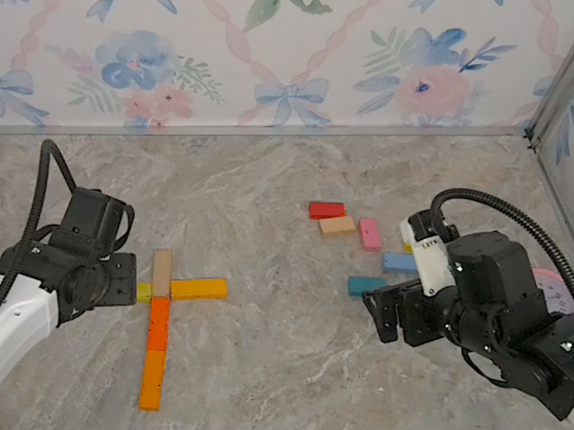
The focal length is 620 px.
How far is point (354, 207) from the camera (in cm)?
111.1
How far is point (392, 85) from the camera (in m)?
1.188
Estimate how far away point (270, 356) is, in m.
0.936
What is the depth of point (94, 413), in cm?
87.9
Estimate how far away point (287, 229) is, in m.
1.082
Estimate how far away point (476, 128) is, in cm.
126.0
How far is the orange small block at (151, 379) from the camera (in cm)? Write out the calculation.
Real size ≈ 8.8 cm
Edges: (151, 348), (151, 410)
Size in the image = 410 - 348 = 62 px
Distance from the camera = focal length · real size / size in the image = 620 · 8.8 / 62 = 88.0 cm
